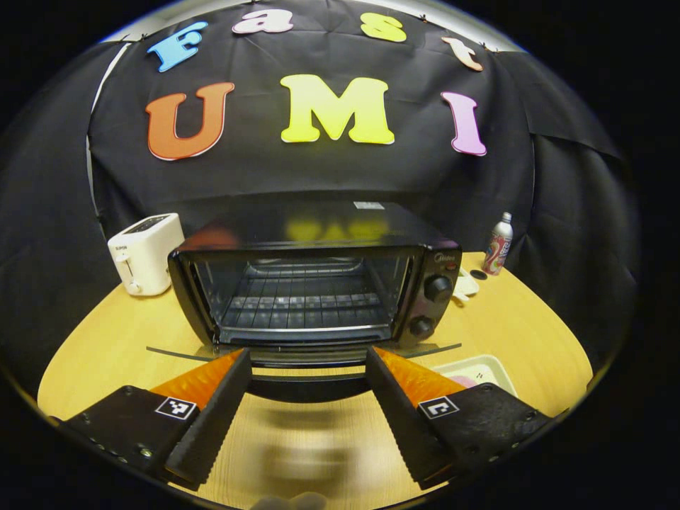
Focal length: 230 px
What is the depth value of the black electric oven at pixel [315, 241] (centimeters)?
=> 20.9
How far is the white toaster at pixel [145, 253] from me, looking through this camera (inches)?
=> 12.5
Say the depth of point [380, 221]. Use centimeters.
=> 27.7
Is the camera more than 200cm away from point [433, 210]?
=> no
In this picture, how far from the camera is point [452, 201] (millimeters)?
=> 660
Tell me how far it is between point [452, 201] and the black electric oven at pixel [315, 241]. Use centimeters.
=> 62.9
